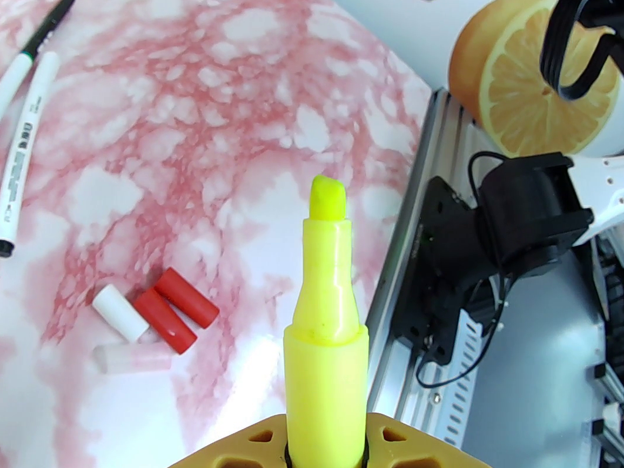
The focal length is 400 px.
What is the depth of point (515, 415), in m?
0.36
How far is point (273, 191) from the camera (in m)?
0.29
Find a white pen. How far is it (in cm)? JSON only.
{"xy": [19, 157], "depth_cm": 16.7}
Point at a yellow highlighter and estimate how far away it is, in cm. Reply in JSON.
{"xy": [325, 338], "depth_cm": 7.3}
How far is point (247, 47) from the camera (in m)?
0.33
